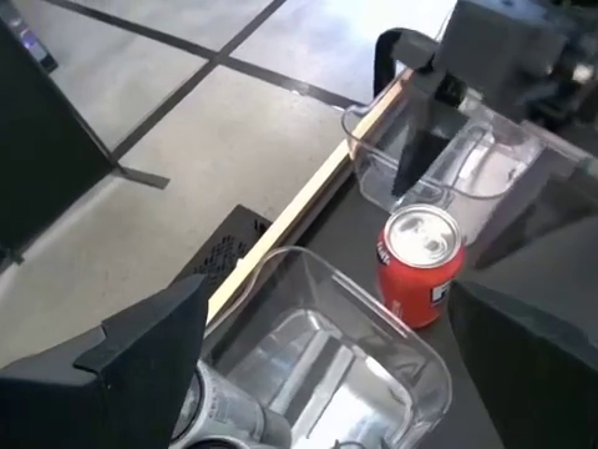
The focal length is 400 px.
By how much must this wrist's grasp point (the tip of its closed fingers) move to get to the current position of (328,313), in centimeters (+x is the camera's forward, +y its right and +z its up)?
(29.0, 2.0, -6.8)

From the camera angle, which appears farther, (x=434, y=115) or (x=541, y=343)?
(x=434, y=115)

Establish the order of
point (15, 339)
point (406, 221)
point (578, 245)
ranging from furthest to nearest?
point (15, 339) → point (578, 245) → point (406, 221)

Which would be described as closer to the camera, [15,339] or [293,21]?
[15,339]

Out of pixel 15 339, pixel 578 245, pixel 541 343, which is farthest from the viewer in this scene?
pixel 15 339

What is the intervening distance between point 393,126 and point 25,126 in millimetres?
1369

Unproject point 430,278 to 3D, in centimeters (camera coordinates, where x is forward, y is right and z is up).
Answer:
(28.9, 9.4, -3.9)

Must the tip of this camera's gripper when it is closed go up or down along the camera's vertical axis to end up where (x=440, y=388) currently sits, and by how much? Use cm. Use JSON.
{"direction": "down", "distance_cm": 9.1}

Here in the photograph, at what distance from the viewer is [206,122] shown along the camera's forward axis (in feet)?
5.894

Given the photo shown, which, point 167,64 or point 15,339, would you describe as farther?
point 167,64

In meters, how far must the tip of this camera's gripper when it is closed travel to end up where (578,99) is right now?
0.169

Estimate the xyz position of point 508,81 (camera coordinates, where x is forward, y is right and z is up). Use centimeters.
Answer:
(16.6, 8.6, 5.9)

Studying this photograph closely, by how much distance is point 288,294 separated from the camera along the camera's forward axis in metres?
0.421

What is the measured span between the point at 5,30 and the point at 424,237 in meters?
1.424

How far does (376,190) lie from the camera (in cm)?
43.6

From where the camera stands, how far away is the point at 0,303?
1472 millimetres

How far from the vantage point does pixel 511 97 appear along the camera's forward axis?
0.555 feet

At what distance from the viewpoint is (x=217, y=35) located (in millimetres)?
2143

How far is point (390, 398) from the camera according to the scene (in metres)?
0.352

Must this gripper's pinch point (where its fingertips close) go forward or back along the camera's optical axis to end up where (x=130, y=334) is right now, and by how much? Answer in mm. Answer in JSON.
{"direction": "back", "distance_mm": 39}

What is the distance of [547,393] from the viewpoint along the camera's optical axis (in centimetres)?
7.2

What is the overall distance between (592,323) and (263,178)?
4.283 feet

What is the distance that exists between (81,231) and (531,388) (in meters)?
1.766

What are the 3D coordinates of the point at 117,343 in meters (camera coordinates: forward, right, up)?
(0.067, -0.031, -0.020)

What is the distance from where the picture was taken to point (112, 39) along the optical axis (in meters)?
2.302

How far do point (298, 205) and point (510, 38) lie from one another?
0.312 metres
